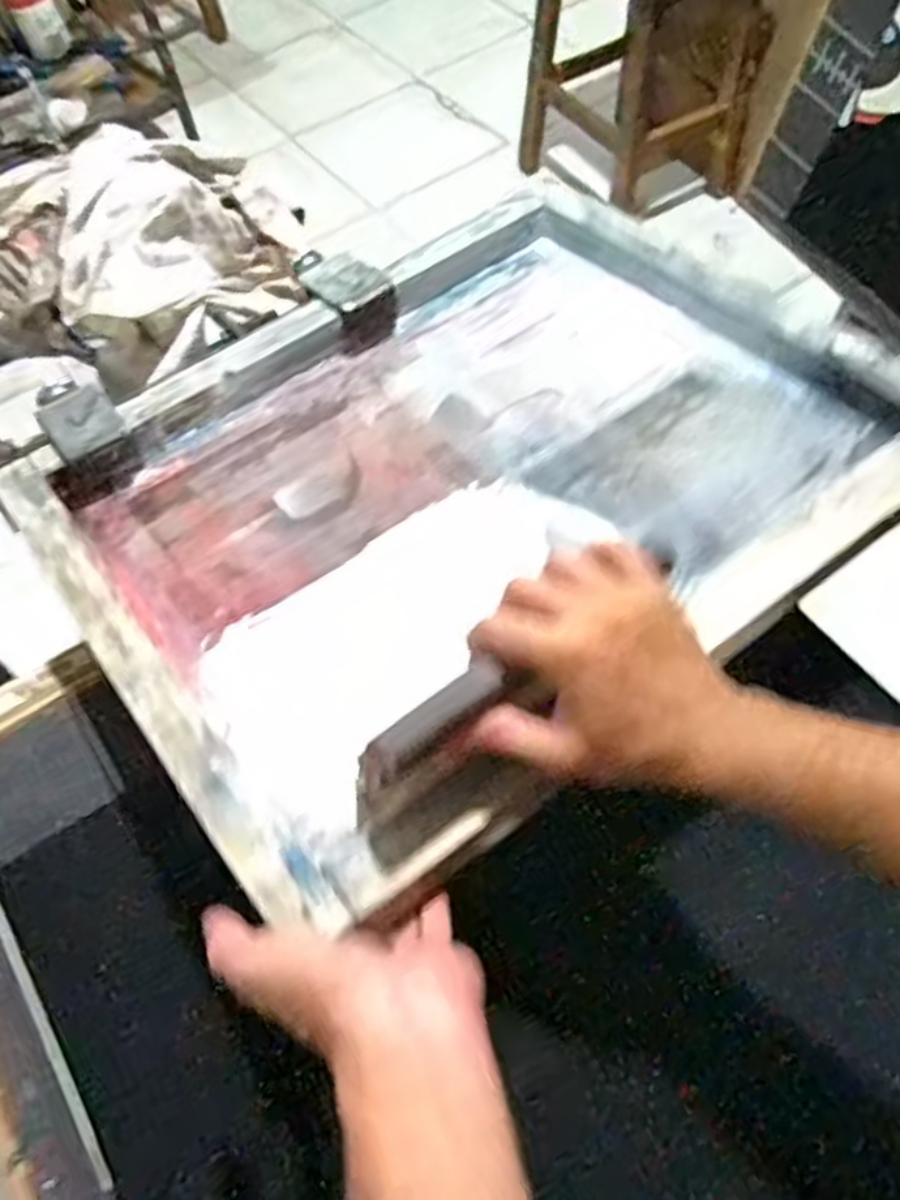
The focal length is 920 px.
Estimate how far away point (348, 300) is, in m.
0.779
